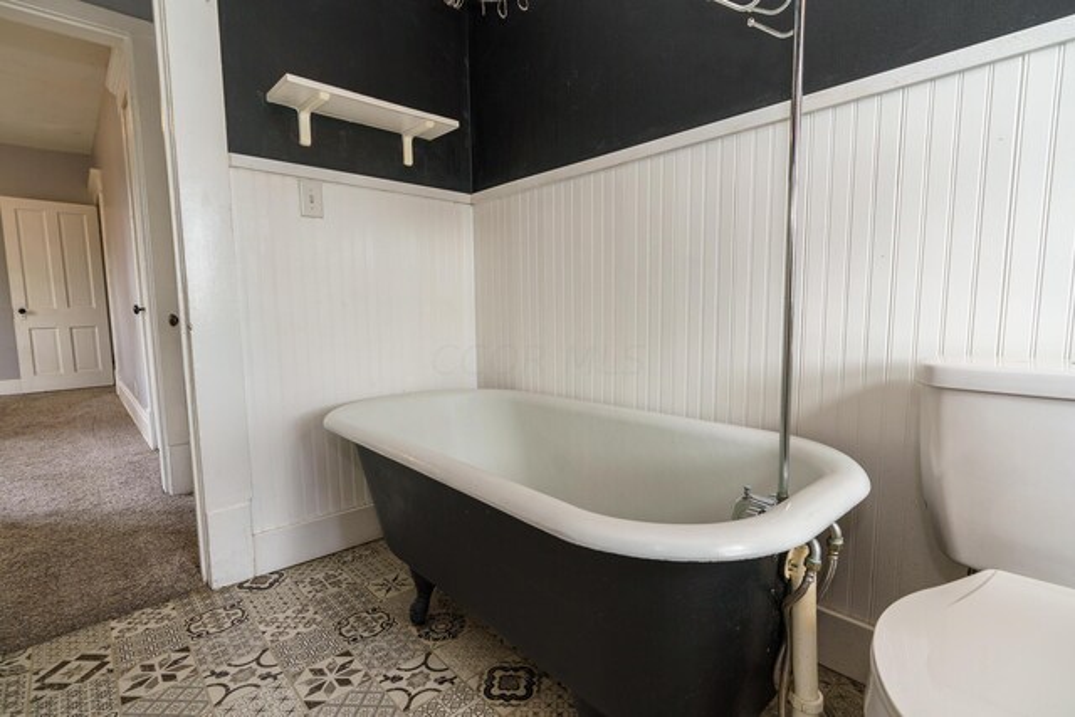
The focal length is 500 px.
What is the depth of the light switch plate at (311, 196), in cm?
172.9
